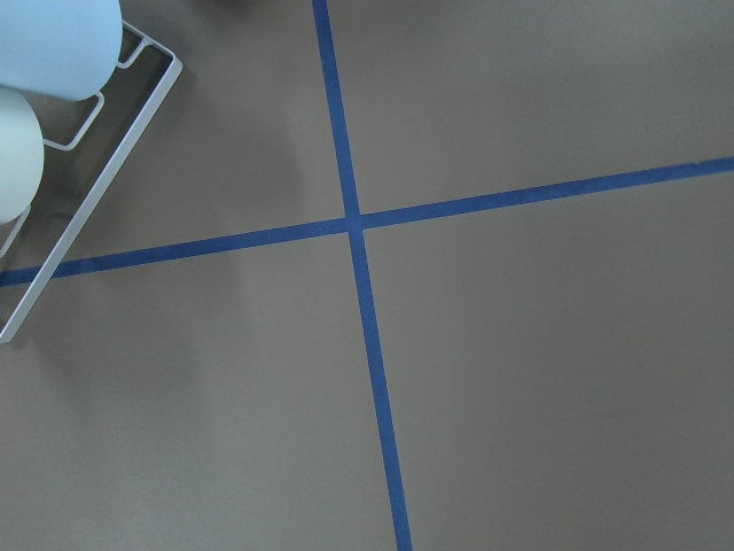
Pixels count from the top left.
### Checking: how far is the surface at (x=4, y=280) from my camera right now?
The surface at (x=4, y=280) sits about 39.8 cm away.

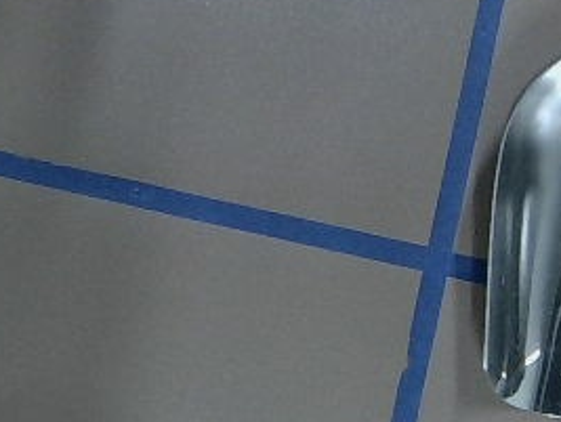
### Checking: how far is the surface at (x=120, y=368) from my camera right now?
The surface at (x=120, y=368) sits about 37.8 cm away.

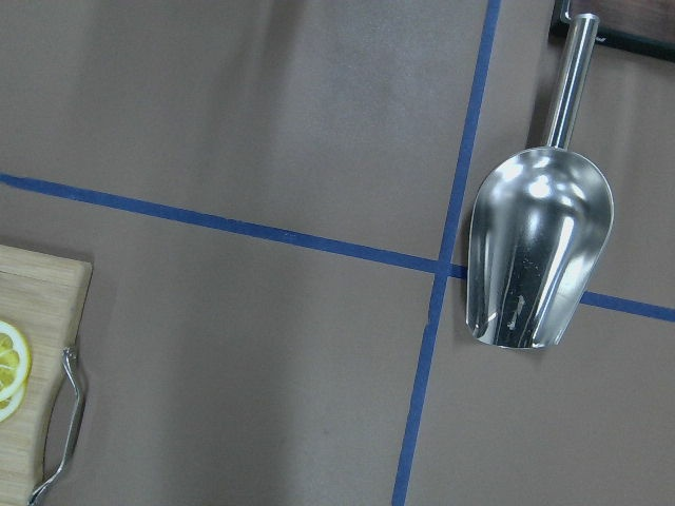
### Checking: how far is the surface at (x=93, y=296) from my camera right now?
The surface at (x=93, y=296) sits about 36.7 cm away.

